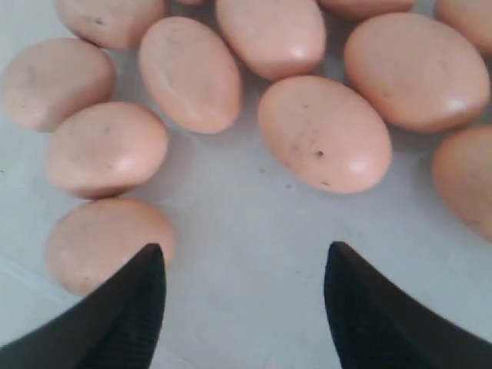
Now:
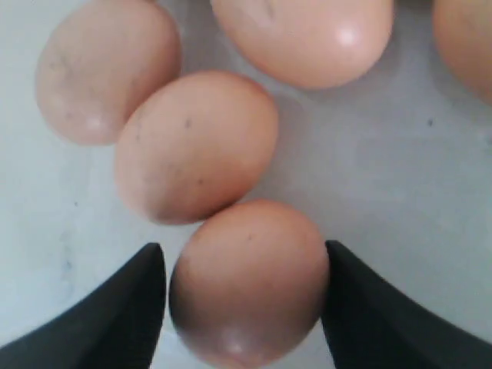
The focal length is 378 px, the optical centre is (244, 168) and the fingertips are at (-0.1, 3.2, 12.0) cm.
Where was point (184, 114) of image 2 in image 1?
[105, 124]
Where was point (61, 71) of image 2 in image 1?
[26, 76]
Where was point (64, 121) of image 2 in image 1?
[19, 109]
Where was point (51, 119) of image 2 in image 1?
[7, 105]
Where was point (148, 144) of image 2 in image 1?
[77, 138]
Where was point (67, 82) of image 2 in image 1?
[28, 84]
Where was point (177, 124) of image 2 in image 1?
[100, 128]
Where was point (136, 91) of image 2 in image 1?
[77, 102]
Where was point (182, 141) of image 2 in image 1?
[101, 140]
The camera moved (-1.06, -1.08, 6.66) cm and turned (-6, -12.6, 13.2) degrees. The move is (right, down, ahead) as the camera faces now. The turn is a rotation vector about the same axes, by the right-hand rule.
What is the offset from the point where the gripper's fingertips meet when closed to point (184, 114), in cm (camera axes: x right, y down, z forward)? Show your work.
Match in image 1: (105, 124)
Lens distortion: small
Without the rotation = (105, 124) rotated by (6, 12.6, -13.2) degrees = (181, 110)
Parallax in y = 110 − 114 = -4 px, too small to triangulate
Estimated depth ≈ 10.4 cm
Right of the camera = (x − centre x) × depth ÷ focal length = (184 − 244) × 10.4 ÷ 378 = -1.7 cm
Down from the camera = (y − centre y) × depth ÷ focal length = (114 − 168) × 10.4 ÷ 378 = -1.5 cm
From the fingertips = (right, down, depth) − fingertips = (-1.7, -1.5, 10.4) − (-0.1, 3.2, 12.0) = (-1.6, -4.7, -1.6) cm
Between the fingers? no
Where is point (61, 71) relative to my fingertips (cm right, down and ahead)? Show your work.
Match in image 1: (26, 76)
Lens distortion: small
Without the rotation = (26, 76) rotated by (6, 12.6, -13.2) degrees = (104, 84)
Parallax in x = 104 − 61 = 43 px
Pixels from centre = 104 − 244 = -140 px
Depth = (focal length × move right − pixels from centre × move ahead) ÷ parallax = (378 × (-1.06) − (-140) × 6.66) ÷ 43 = (-400.68 − (-932.4)) ÷ 43 = 531.72 ÷ 43 = 12.4 cm
Right of the camera = (x − centre x) × depth ÷ focal length = (61 − 244) × 12.4 ÷ 378 = -6.0 cm
Down from the camera = (y − centre y) × depth ÷ focal length = (71 − 168) × 12.4 ÷ 378 = -3.2 cm
From the fingertips = (right, down, depth) − fingertips = (-6.0, -3.2, 12.4) − (-0.1, 3.2, 12.0) = (-5.9, -6.4, 0.4) cm
Between the fingers? no
